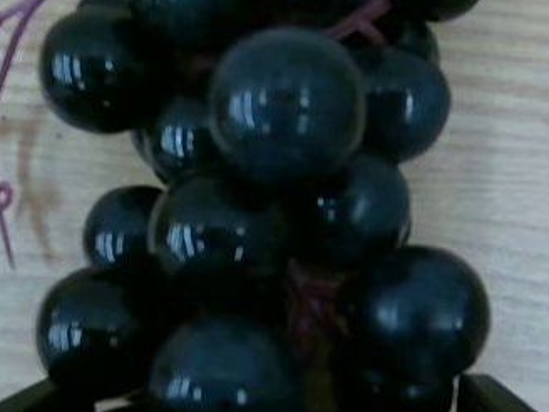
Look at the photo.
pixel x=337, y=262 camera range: 10 centimeters
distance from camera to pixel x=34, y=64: 15 centimeters
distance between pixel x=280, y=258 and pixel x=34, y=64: 8 centimeters
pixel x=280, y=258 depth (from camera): 9 centimeters
